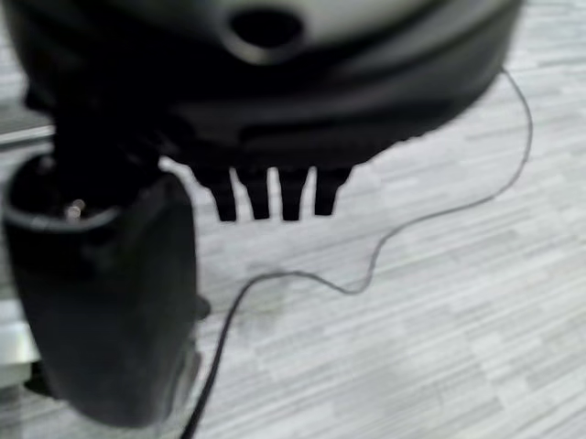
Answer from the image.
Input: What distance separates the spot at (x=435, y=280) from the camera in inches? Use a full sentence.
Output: The range from the camera to the spot at (x=435, y=280) is 24.7 in.
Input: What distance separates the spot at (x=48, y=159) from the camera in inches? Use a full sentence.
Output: The range from the camera to the spot at (x=48, y=159) is 3.5 in.
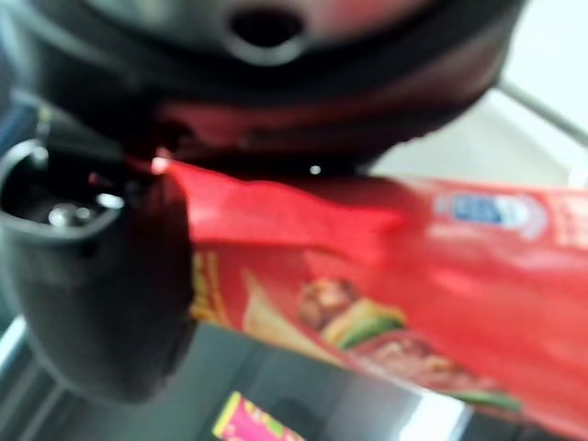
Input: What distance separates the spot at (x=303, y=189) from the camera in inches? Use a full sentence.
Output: The range from the camera to the spot at (x=303, y=189) is 3.3 in.
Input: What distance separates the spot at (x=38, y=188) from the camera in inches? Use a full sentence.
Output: The range from the camera to the spot at (x=38, y=188) is 2.4 in.
